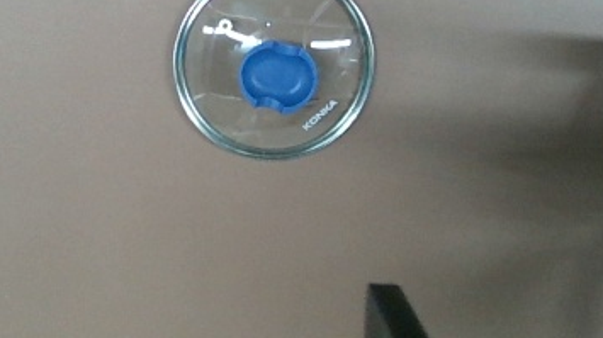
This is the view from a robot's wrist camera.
The estimated width of the smooth blue knob at 279,78 is 62 mm.
From the lens, the smooth blue knob at 279,78 is about 519 mm away.
